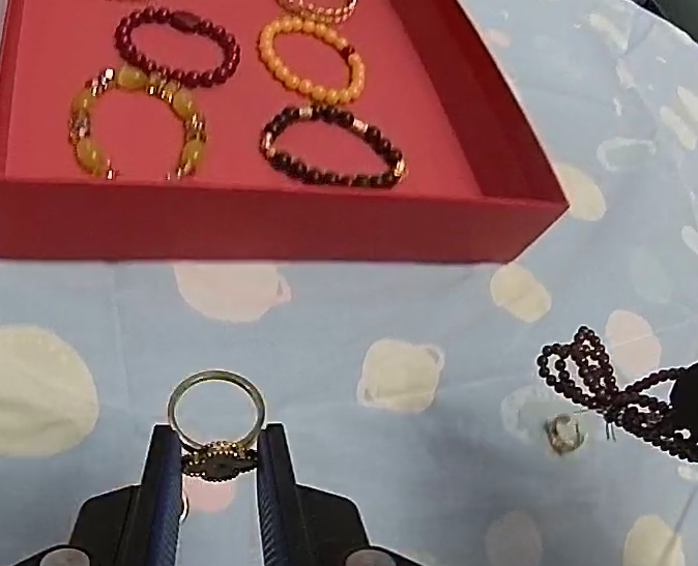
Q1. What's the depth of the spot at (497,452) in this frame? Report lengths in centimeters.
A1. Roughly 25.8 cm

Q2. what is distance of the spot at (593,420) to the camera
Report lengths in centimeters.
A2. Roughly 29.0 cm

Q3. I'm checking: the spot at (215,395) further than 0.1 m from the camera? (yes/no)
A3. Yes

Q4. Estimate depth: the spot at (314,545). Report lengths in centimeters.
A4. Roughly 8.3 cm

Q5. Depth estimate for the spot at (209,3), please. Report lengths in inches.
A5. Roughly 13.1 in

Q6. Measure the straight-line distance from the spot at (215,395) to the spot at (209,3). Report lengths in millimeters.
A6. Roughly 233 mm

